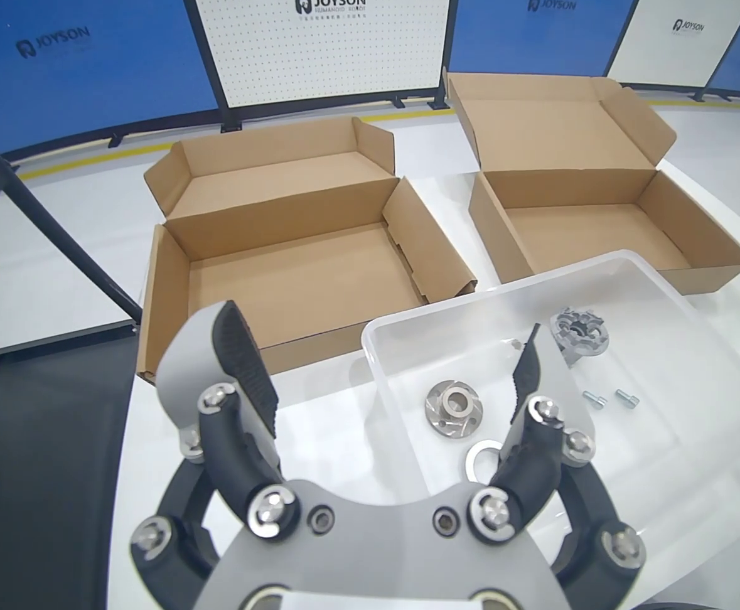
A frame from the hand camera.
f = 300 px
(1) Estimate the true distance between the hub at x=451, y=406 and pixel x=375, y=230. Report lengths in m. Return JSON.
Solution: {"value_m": 0.274}
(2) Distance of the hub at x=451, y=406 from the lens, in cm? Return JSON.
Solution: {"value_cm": 30.2}
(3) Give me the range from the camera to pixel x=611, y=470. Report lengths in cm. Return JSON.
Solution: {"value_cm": 26.4}
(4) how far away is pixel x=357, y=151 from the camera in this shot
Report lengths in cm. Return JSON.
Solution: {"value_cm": 55.1}
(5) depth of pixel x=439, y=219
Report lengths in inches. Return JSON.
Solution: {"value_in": 18.3}
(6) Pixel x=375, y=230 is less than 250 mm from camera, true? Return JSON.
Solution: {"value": false}
